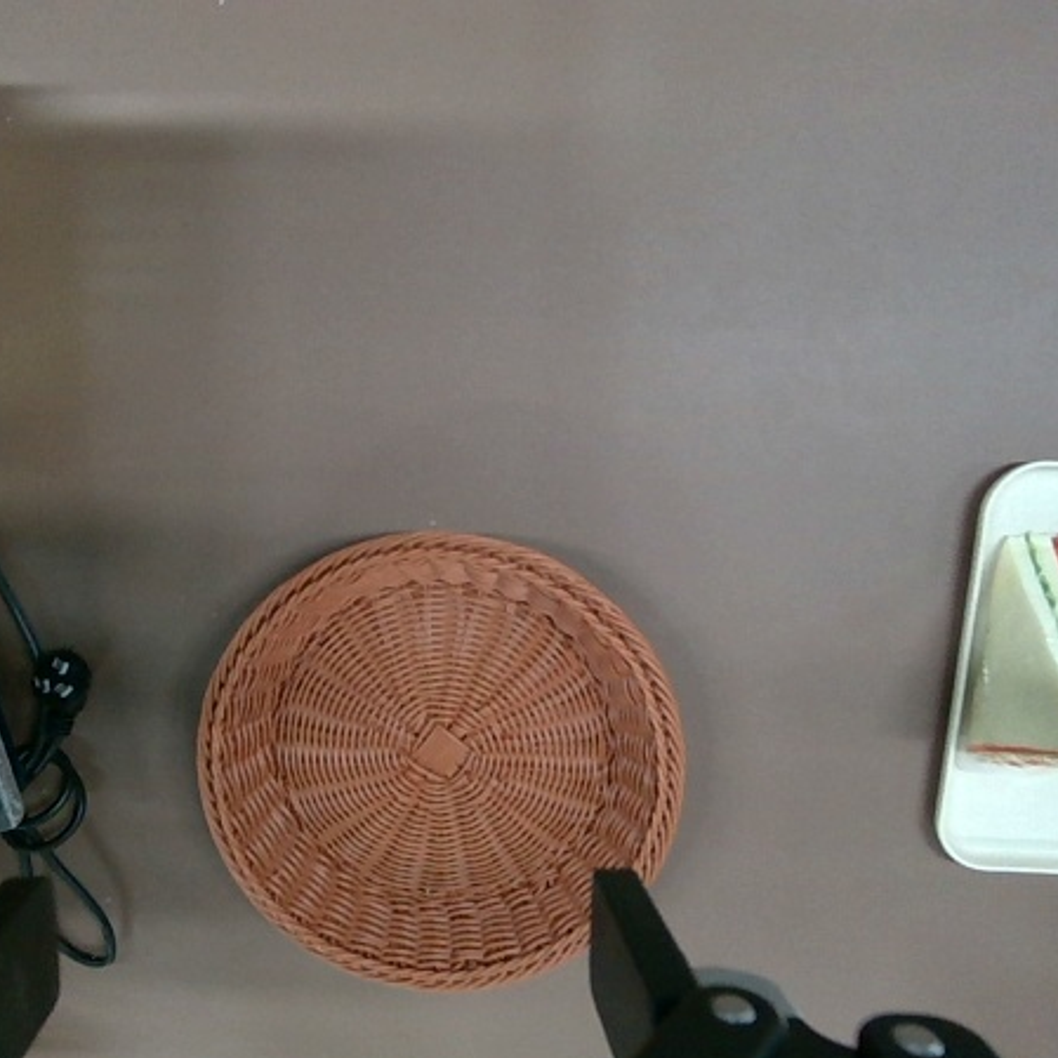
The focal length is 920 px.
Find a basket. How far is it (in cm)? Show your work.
Location: (444, 731)
Edge pixels: (275, 922), (602, 596)
Span in pixels = √((602 - 275)² + (922 - 596)²) = 462 px
Actual span ≈ 29.2 cm
Depth = focal length × actual span / span in pixels = 920 × 29.2 / 462 = 58.1 cm
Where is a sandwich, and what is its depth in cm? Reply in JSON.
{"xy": [1056, 696], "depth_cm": 51.0}
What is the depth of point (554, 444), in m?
0.565
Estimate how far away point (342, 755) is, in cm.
59.9
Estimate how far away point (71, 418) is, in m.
0.580
